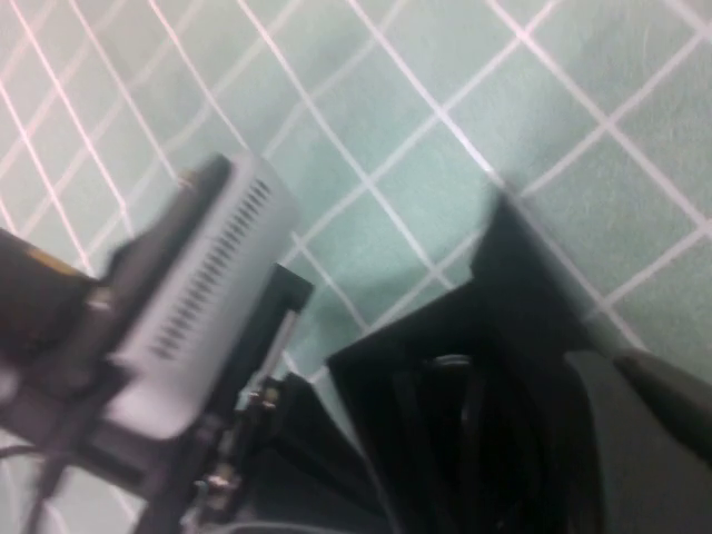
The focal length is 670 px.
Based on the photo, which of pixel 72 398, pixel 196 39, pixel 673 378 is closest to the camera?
pixel 673 378

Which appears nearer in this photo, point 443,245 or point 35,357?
point 35,357

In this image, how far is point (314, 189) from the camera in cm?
31.1

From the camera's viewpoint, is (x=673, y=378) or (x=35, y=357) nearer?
(x=673, y=378)

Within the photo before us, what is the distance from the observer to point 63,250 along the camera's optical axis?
389 millimetres

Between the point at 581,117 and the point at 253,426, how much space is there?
0.17m

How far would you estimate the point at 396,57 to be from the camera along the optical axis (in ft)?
0.96

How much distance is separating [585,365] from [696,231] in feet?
0.52

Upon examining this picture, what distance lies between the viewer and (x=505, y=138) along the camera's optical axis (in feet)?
0.90

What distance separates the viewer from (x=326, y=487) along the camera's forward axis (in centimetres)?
24.3

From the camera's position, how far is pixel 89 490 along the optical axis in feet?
1.19

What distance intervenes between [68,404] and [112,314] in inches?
1.22

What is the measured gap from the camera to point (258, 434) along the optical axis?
0.23m

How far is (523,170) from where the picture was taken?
0.886ft

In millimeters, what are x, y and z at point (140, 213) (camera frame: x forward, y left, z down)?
(360, 113, -36)

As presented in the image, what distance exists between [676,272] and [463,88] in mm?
109

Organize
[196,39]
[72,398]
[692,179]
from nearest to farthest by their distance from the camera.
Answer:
[72,398], [692,179], [196,39]

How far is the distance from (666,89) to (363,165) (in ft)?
0.40

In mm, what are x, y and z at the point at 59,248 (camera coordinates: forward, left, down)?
(391, 169, -19)

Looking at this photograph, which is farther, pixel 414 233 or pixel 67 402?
pixel 414 233

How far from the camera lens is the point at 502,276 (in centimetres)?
26.4

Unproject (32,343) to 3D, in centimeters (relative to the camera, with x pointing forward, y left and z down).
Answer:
(19.2, 9.0, 1.7)
